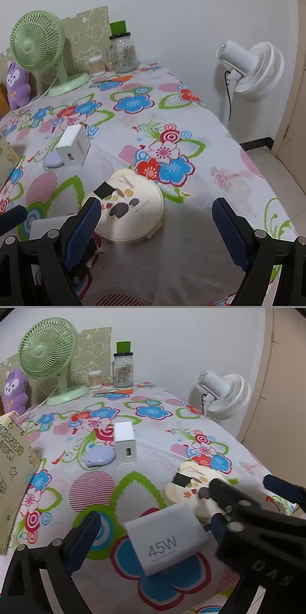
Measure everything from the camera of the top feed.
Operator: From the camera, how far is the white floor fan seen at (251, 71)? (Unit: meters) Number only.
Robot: 0.494
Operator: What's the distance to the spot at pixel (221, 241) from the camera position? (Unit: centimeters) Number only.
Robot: 11.5
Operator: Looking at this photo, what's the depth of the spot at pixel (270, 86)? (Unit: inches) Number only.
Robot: 17.3
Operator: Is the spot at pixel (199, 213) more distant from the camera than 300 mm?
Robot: No.
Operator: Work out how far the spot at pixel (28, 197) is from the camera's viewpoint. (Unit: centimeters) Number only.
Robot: 17.4
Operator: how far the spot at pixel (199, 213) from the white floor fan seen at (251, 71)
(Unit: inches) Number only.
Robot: 24.1
